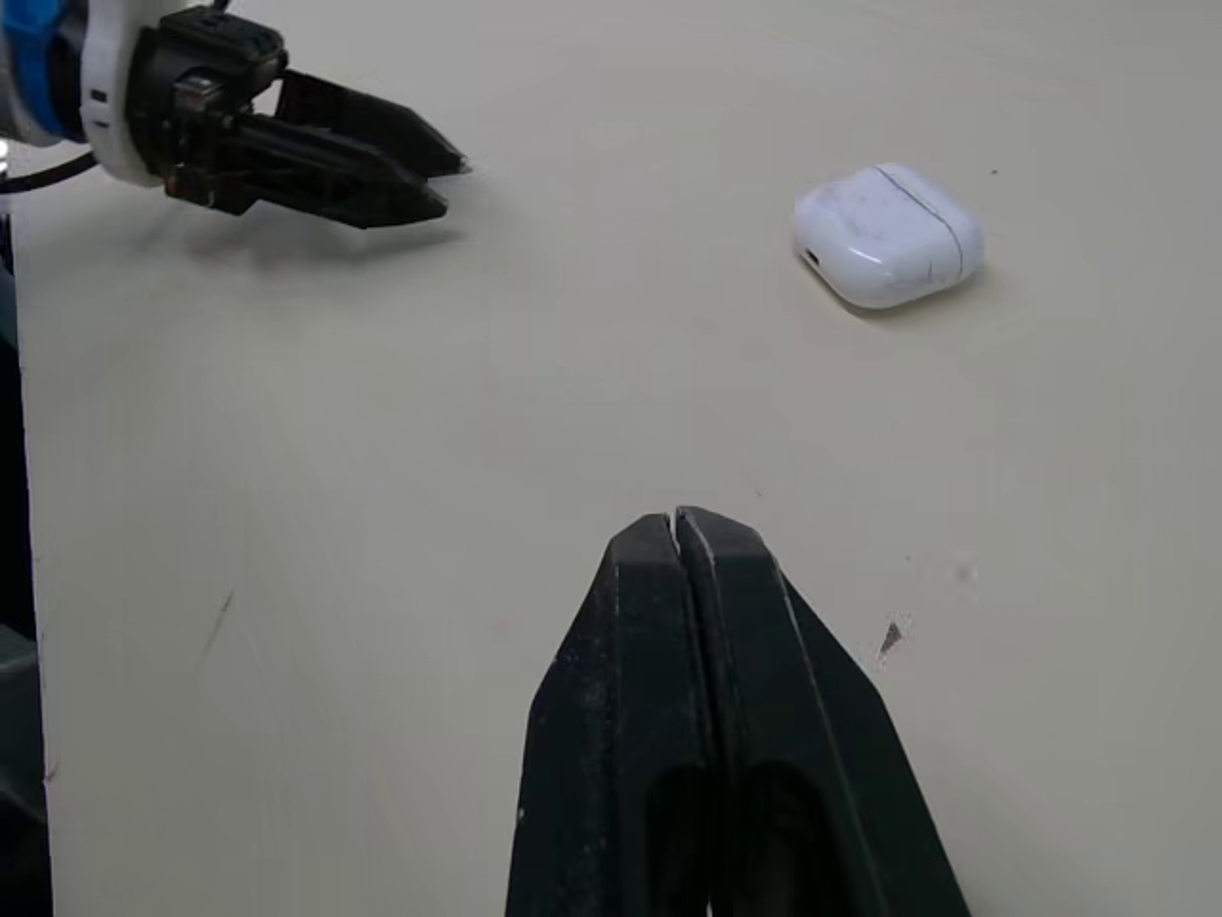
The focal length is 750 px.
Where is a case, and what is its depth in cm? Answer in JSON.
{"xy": [888, 234], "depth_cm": 22.6}
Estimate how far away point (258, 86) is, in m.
0.26
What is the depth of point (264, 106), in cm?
32.1
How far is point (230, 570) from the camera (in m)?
0.20
